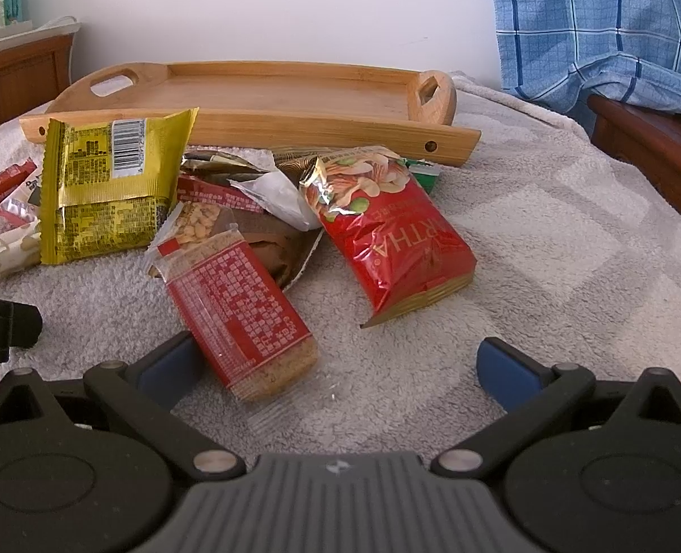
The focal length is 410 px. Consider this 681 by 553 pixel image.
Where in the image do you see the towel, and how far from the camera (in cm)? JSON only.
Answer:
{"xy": [570, 247], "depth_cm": 20.7}

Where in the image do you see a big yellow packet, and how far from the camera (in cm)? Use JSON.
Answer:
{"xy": [111, 185], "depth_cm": 17.6}

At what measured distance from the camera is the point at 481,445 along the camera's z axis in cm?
6.3

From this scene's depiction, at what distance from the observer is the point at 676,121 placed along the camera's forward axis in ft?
1.430

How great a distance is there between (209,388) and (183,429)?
0.250ft

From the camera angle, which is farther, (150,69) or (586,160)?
(150,69)

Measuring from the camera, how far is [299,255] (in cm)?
18.0

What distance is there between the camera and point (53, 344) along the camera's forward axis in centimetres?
14.5

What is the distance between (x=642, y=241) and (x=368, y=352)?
0.205m

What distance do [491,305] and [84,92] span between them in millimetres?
402

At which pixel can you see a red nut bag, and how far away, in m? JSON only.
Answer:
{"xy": [393, 241], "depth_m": 0.152}

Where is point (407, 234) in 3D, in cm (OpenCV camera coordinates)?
(2.5, -1.5, 15.4)

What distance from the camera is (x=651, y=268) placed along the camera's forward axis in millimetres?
200

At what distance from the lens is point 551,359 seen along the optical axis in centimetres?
15.0

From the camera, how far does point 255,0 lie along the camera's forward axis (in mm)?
621

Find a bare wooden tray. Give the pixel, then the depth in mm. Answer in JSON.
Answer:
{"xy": [288, 98], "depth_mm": 369}

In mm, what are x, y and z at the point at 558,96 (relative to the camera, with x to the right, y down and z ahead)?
(328, -263, 525)

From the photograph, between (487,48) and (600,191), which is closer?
(600,191)

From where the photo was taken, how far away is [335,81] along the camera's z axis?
441 mm

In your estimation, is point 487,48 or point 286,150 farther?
point 487,48

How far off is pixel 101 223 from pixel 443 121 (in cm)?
21.8

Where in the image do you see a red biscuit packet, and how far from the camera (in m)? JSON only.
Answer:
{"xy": [240, 315], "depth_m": 0.145}
